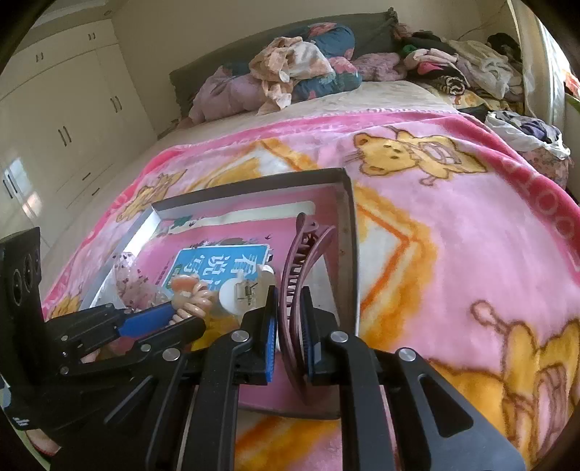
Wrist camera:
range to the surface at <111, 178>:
1816 mm
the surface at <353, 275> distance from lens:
132 mm
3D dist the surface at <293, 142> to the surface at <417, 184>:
269 mm
